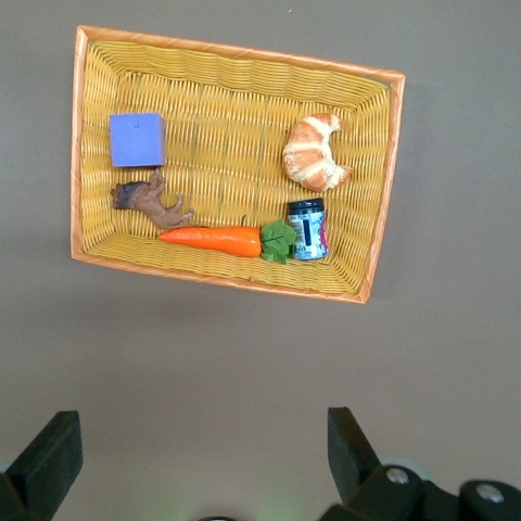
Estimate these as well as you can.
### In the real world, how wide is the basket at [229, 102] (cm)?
That'd be about 39 centimetres.

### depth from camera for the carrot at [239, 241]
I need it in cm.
Roughly 55 centimetres.

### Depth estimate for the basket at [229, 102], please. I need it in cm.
The basket at [229, 102] sits about 56 centimetres away.

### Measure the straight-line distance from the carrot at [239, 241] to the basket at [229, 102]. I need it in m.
My estimate is 0.18 metres.

